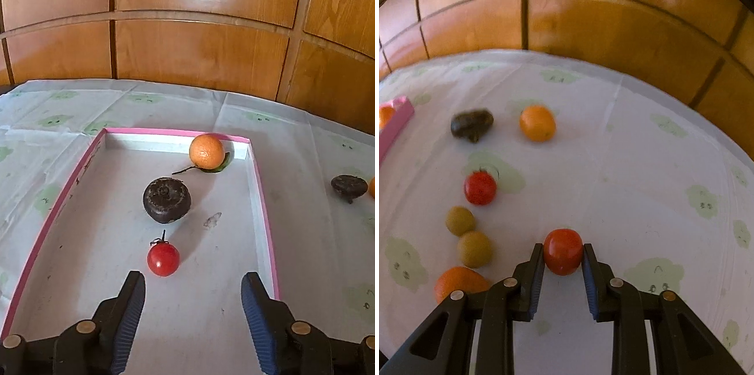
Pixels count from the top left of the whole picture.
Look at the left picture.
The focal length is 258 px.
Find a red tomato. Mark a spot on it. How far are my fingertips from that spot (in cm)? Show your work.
Where the fingertips would meet: pixel (191, 276), depth ≈ 13.1 cm
Red tomato: pixel (163, 259), depth ≈ 18.8 cm
Forward = object depth - fingertip depth = 18.8 - 13.1 = 5.7 cm
Right of the fingertips ≈ -2.1 cm
Down from the fingertips ≈ 0.2 cm
Distance = √(forward² + right² + down²) = √(5.7² + (-2.1)² + 0.2²) = 6.1 cm
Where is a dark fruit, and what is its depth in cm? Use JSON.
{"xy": [167, 199], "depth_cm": 22.8}
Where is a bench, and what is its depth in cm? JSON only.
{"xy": [319, 169], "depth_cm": 33.1}
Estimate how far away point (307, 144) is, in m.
0.374
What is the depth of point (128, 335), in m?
0.084
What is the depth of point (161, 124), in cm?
36.6
